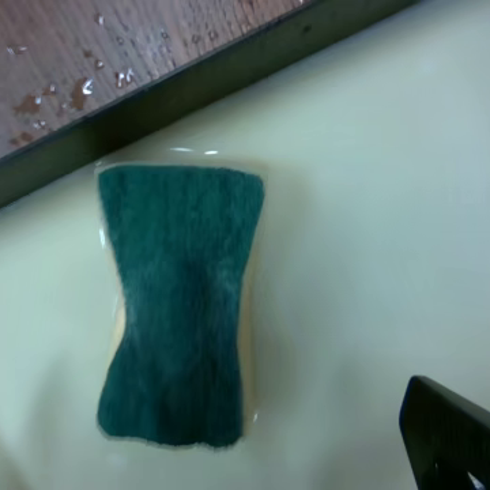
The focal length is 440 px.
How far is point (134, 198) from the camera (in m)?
0.13
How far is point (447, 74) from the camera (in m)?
0.14
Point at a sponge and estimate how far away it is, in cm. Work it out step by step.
Pixel: (178, 210)
Opposite edges: (172, 444), (181, 166)
Apparent size = sqrt((181 - 172)**2 + (444 - 166)**2) = 278 px
Physical size ~ 8.5 cm
Distance from the camera = focal length * physical size / apparent size = 440 * 8.5 / 278 = 13.5 cm
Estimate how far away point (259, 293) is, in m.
0.16
